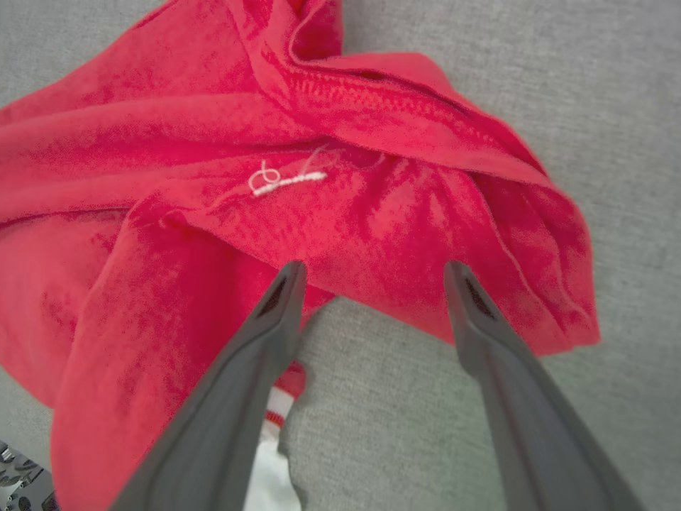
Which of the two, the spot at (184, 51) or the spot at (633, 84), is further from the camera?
The spot at (184, 51) lies farther out.
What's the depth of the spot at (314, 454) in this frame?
Roughly 0.143 metres from the viewpoint.
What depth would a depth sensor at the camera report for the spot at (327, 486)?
0.142 metres from the camera.
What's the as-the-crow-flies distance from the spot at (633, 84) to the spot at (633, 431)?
Best guess: 0.122 metres.
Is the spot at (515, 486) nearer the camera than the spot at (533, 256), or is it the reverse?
Closer: the spot at (515, 486)
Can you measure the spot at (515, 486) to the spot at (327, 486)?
Estimated: 0.106 metres.
